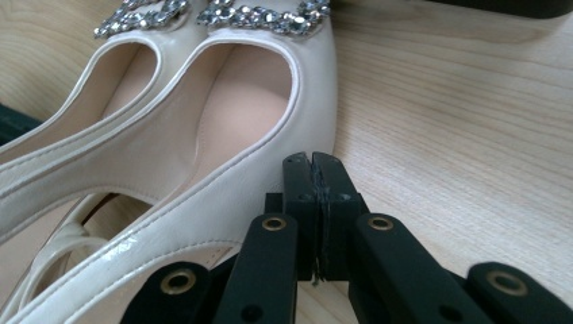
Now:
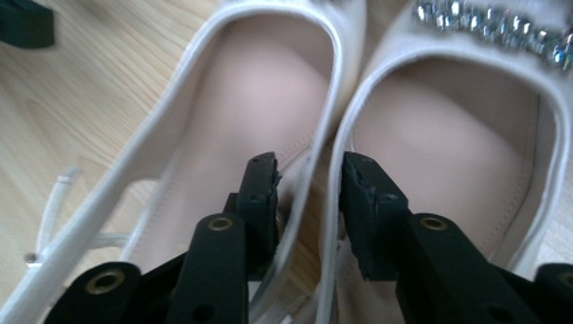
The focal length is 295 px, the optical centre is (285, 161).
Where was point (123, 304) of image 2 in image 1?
on the gripper
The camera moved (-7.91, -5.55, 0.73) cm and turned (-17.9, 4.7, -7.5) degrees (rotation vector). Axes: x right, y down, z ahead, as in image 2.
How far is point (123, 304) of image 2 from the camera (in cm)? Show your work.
In image 1: it moves with the camera, so can't triangulate
Estimated depth ≈ 5.1 cm
